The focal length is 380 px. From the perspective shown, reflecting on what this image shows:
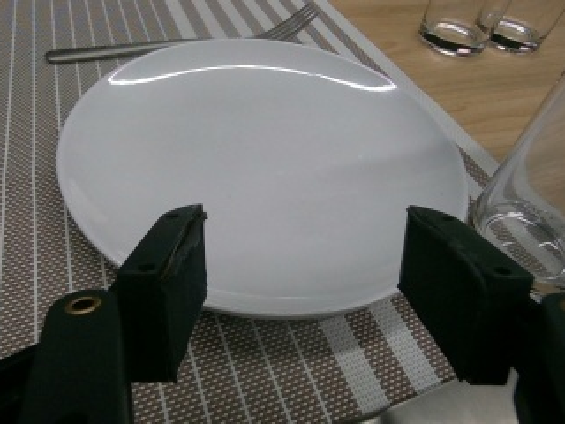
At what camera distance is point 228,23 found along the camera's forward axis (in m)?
0.312

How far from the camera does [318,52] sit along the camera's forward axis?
0.260 metres

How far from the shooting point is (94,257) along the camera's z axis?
159 mm

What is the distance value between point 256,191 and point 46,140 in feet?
0.385

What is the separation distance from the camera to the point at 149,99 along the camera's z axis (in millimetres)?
218

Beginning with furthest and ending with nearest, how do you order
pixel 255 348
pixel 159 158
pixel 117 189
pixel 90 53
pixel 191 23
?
pixel 191 23 → pixel 90 53 → pixel 159 158 → pixel 117 189 → pixel 255 348

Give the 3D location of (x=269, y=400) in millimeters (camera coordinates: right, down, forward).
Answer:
(-5, 66, 133)

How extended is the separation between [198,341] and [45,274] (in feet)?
0.228

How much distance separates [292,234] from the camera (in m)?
0.175

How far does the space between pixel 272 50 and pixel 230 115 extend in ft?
0.219

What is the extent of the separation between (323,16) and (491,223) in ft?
0.831

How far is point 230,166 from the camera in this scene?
7.77 inches

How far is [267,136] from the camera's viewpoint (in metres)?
0.217

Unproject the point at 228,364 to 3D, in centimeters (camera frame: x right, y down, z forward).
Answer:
(-2.0, 5.6, 13.9)

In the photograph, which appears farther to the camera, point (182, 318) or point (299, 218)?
point (299, 218)

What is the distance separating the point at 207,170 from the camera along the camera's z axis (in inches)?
7.60

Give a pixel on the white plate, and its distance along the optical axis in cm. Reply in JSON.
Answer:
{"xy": [258, 163], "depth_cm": 20.2}

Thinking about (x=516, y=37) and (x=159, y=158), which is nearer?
(x=159, y=158)
